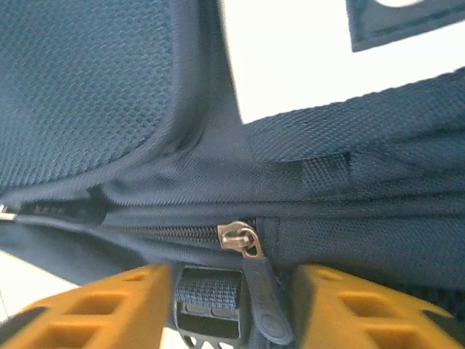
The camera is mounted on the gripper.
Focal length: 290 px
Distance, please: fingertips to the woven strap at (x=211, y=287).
0.8 cm.
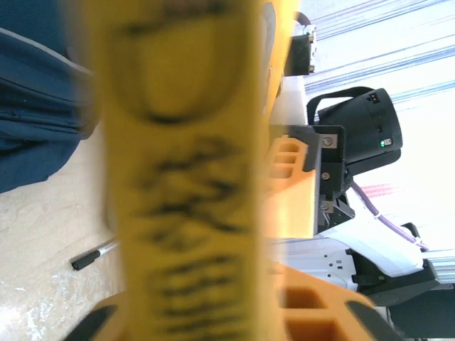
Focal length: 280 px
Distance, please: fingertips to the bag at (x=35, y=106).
27.6 cm.
